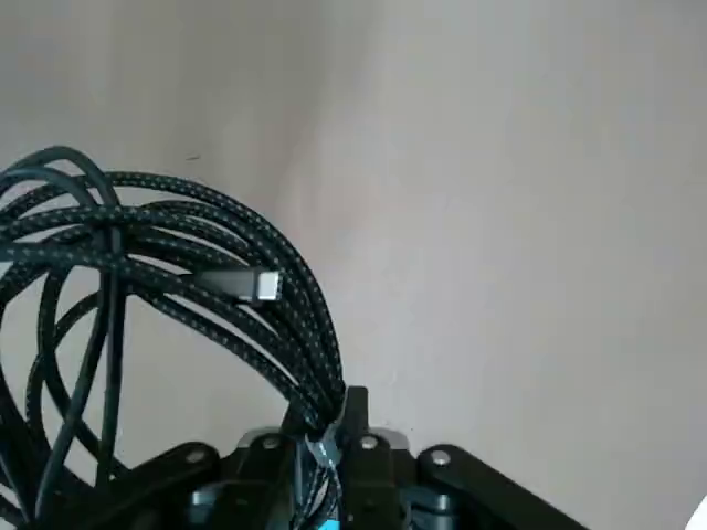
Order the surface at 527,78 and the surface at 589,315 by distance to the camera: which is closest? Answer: The surface at 527,78.
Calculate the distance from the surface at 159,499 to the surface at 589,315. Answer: About 16.4 in.
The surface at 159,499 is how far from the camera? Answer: About 3.6 in.
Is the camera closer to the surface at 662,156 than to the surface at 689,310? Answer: Yes.
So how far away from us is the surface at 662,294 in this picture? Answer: About 15.9 in.
